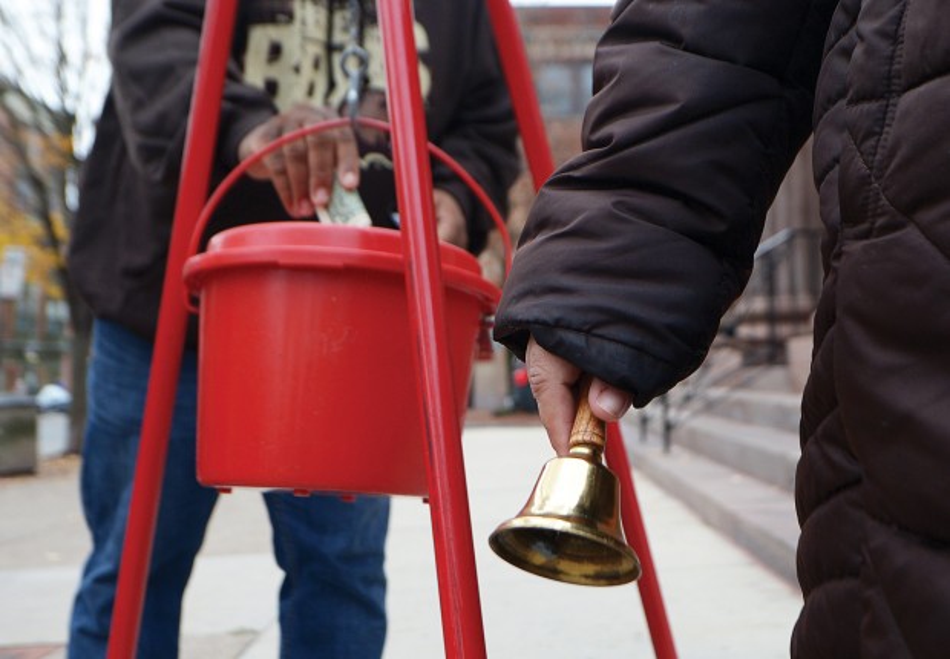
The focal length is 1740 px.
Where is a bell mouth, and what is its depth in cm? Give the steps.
Location: (564, 550)
Edge pixels: (492, 534), (641, 570)
Size in the image = sqrt((641 - 492)**2 + (570 - 534)**2) = 153 px
True size ~ 9.3 cm
Depth = focal length * true size / size in the image = 1740 * 9.3 / 153 = 105.8 cm
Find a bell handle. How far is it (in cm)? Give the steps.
Location: (587, 426)
Edge pixels: (584, 376), (589, 454)
Size in the image = sqrt((589 - 584)**2 + (454 - 376)**2) = 78 px
True size ~ 4.6 cm
Depth = focal length * true size / size in the image = 1740 * 4.6 / 78 = 102.6 cm
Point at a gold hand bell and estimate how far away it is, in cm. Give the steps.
Location: (572, 515)
Edge pixels: (564, 581), (589, 377)
Size in the image = sqrt((589 - 564)**2 + (581 - 377)**2) = 206 px
True size ~ 12.0 cm
Depth = focal length * true size / size in the image = 1740 * 12.0 / 206 = 101.4 cm
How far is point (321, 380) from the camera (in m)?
1.283
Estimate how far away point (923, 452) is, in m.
0.907
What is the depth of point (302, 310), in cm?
129.0
